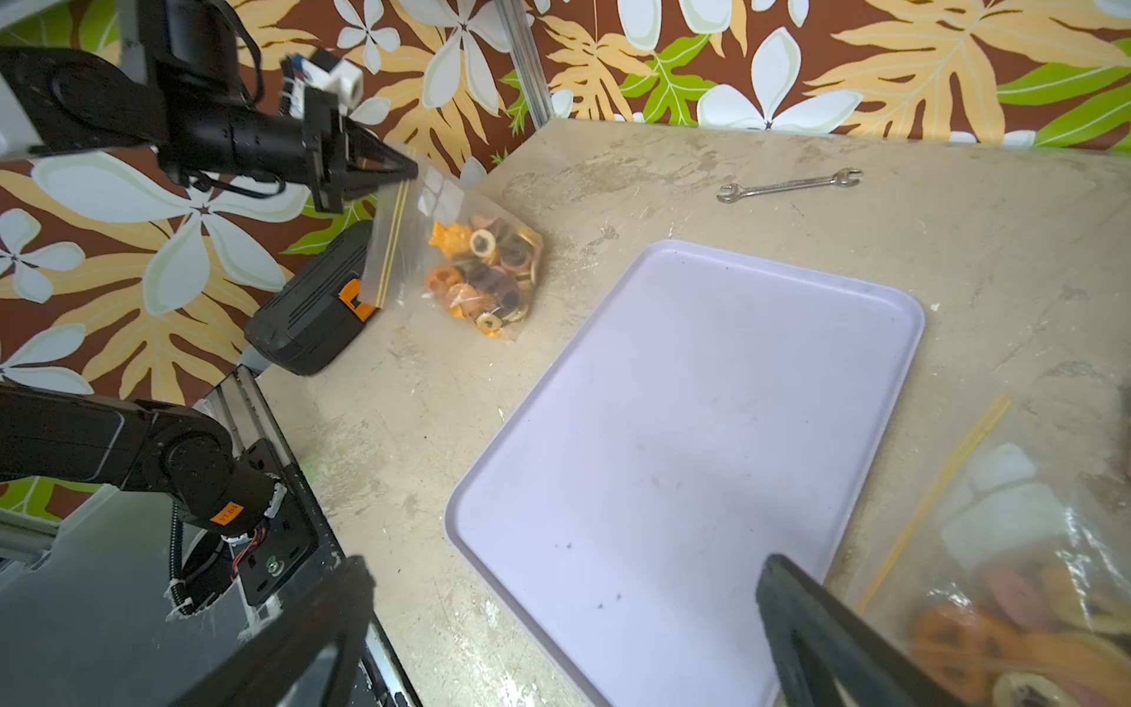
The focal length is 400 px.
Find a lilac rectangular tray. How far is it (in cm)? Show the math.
Location: (681, 455)
Edges: (526, 399), (839, 538)
Apparent span = sqrt((839 - 526)**2 + (538 - 399)**2) = 342 px
Real span ~ 27.4 cm
Depth = focal length * real span / apparent span = 400 * 27.4 / 342 = 32.0 cm
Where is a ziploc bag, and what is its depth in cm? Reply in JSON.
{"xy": [991, 587], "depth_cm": 22.7}
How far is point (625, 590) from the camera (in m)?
0.284
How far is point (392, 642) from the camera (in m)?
0.318
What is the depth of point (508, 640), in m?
0.292
